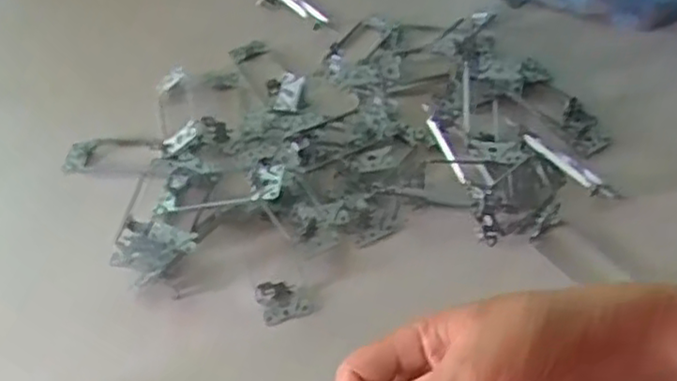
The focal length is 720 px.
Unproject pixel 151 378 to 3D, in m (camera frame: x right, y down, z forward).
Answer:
(-0.126, 0.127, 0.483)

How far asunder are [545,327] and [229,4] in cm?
51.7

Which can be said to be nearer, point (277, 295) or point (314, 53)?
point (277, 295)

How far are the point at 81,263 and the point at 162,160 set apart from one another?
0.345ft

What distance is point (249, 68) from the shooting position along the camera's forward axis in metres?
0.684

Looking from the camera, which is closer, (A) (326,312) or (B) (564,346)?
(B) (564,346)

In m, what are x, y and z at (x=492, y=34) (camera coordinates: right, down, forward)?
(0.141, -0.143, 0.655)

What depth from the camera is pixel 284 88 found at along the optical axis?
0.618m

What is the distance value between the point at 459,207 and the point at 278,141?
14.9cm

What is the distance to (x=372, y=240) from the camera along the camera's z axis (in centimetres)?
52.5

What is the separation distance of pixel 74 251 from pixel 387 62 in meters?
0.303

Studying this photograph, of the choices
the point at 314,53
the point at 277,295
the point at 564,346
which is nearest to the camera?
the point at 564,346

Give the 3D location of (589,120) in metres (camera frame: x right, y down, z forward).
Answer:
(0.201, -0.056, 0.575)

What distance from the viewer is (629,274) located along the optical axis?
54.1 cm

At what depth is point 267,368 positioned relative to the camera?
48.3cm

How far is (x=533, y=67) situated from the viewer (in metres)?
0.606

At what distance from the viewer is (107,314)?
49.9 centimetres

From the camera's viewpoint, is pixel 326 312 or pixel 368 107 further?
pixel 368 107

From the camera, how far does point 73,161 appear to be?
1.948ft

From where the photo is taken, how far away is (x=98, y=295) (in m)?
0.504

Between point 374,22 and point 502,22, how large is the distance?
0.120 meters

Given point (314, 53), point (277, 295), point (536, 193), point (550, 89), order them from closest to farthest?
point (277, 295)
point (536, 193)
point (550, 89)
point (314, 53)

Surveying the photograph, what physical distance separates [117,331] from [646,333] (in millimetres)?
336
